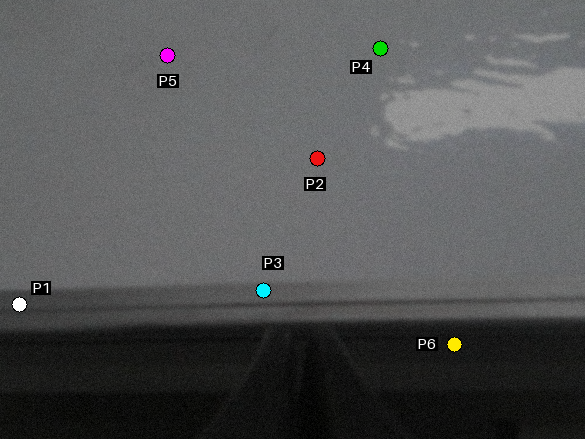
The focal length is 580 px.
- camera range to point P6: 0.247m
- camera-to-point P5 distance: 0.295m
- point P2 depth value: 0.272m
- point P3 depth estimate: 0.258m
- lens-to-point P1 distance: 0.263m
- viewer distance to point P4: 0.281m
